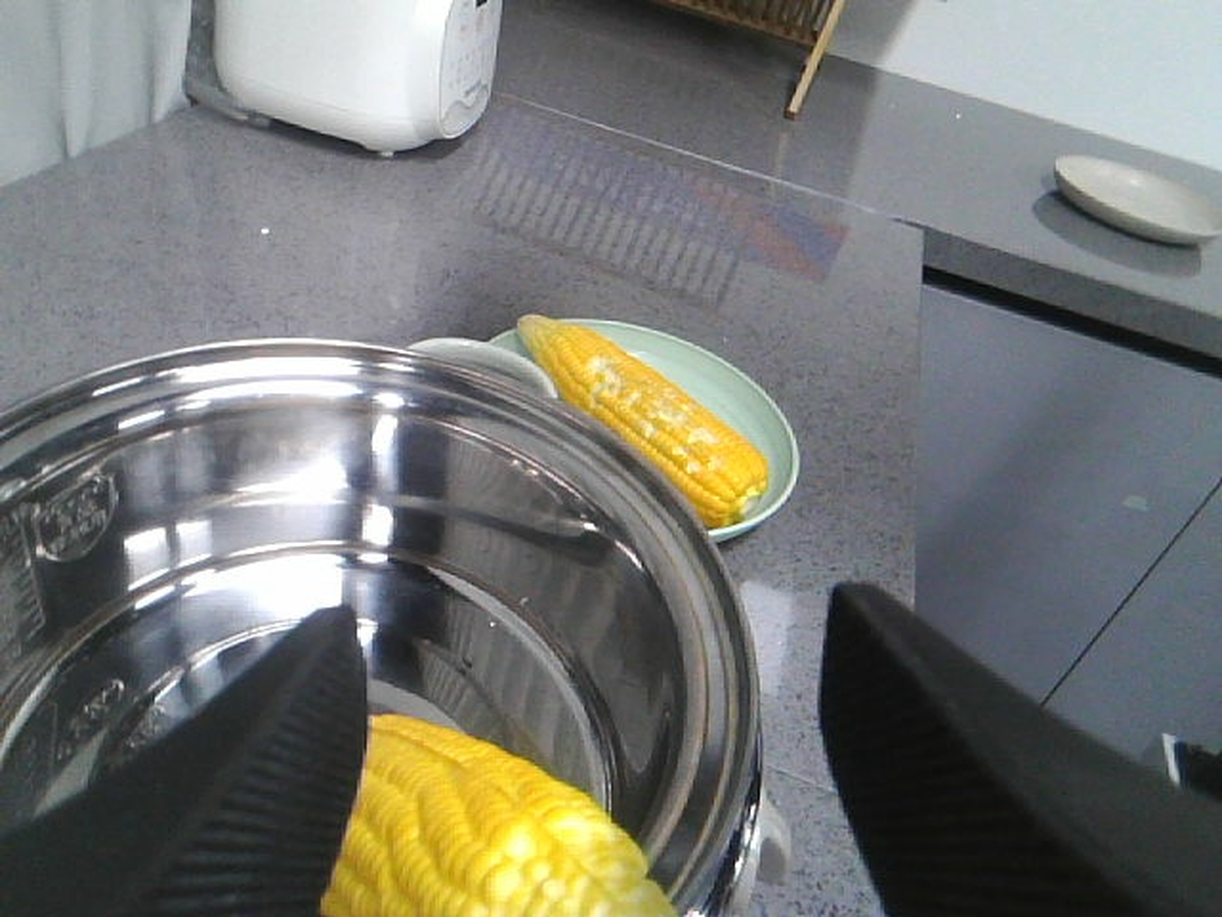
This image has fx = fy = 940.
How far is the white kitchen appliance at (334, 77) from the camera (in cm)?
78.0
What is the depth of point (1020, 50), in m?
1.313
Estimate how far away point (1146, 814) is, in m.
0.070
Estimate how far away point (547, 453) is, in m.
0.330
